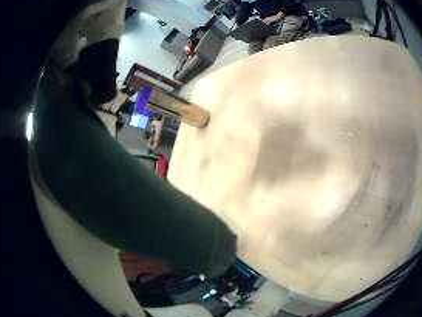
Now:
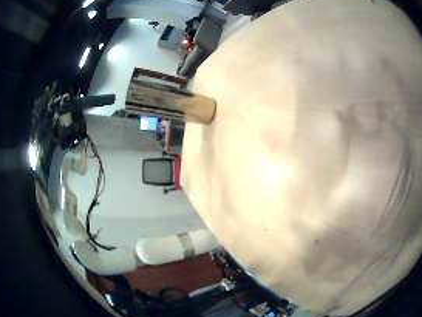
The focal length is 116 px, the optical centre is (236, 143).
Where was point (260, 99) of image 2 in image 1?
[239, 116]
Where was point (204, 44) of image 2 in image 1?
[204, 54]
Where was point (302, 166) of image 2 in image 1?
[256, 154]
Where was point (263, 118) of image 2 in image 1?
[239, 127]
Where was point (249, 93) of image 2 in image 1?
[233, 111]
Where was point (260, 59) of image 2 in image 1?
[244, 89]
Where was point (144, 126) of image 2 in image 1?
[135, 122]
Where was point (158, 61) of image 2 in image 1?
[157, 61]
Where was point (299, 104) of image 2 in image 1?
[259, 121]
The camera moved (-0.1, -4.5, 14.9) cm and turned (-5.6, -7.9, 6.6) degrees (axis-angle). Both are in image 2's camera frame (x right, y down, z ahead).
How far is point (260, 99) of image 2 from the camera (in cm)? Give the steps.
Same point in image 1: (239, 116)
Lens distortion: small
With the camera's turn undone = (239, 116) rotated by (5.6, 7.9, -6.6) degrees = (252, 102)
Parallax in x = 252 - 260 = -8 px, too small to triangulate
Depth by eye: about 23.9 cm
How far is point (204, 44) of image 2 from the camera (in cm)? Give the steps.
Same point in image 1: (204, 54)
Lens distortion: too large to triangulate
Depth by eye: about 189.4 cm
